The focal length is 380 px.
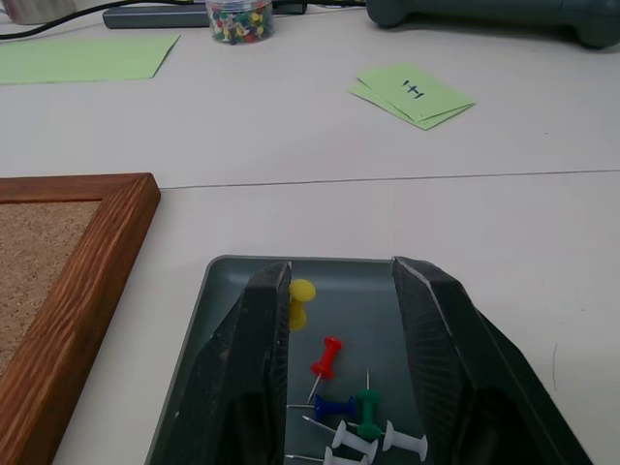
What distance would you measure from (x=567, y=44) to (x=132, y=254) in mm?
396

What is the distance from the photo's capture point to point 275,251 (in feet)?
0.573

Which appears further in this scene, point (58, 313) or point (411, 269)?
point (58, 313)

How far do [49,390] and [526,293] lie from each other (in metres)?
0.177

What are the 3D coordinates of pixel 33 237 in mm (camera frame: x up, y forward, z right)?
(-2, 165, -120)

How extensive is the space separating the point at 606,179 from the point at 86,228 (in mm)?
265

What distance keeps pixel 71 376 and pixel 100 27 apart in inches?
16.18

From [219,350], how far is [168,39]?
15.39 inches

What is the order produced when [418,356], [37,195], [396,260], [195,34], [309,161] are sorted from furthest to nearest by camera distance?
[195,34]
[309,161]
[37,195]
[396,260]
[418,356]

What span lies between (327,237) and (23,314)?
125 mm

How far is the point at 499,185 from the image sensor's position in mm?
204

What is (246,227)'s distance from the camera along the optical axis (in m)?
0.185

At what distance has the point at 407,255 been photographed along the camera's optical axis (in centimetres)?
17.1

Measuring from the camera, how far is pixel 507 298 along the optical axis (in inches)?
6.04

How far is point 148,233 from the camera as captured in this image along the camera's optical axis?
7.15 inches

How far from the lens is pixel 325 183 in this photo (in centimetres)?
20.9

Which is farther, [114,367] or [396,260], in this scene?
[114,367]

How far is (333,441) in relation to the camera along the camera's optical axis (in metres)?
0.115

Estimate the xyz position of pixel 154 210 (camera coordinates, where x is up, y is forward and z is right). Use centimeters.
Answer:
(1.2, 19.2, -7.7)

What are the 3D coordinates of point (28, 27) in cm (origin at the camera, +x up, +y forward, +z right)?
(22.7, 41.0, -30.5)

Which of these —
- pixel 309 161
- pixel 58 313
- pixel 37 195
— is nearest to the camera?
pixel 58 313

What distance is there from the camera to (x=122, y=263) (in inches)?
6.27

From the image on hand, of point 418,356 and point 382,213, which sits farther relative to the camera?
point 382,213
